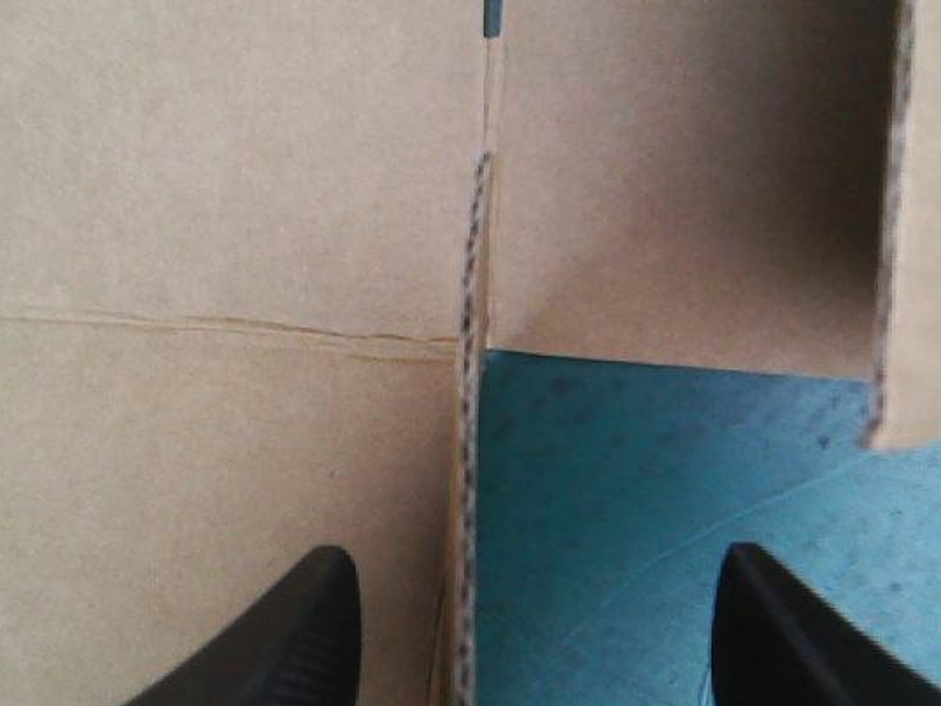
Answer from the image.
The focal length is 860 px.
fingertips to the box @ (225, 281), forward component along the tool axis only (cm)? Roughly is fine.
Roughly 8 centimeters

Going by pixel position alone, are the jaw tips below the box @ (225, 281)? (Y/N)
Y

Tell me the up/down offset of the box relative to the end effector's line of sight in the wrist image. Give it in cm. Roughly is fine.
3 centimeters up

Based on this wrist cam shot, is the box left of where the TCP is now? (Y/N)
Y

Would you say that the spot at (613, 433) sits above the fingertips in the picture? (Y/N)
Y

